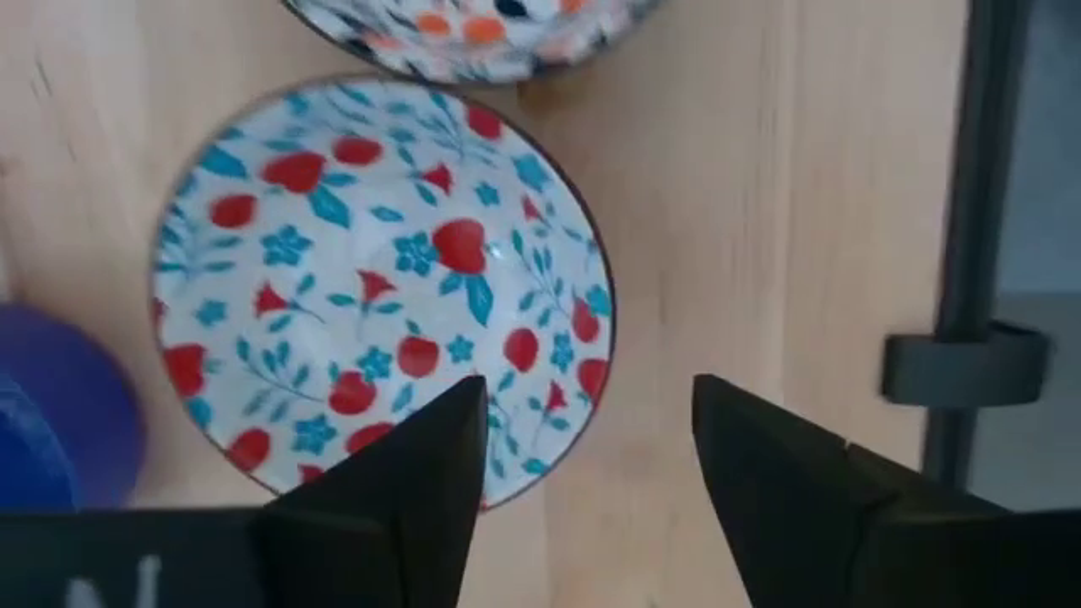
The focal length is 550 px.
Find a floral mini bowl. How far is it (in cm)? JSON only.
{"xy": [380, 264], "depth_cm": 19.0}
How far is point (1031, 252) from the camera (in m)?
0.208
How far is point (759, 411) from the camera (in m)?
0.086
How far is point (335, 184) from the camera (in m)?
0.170
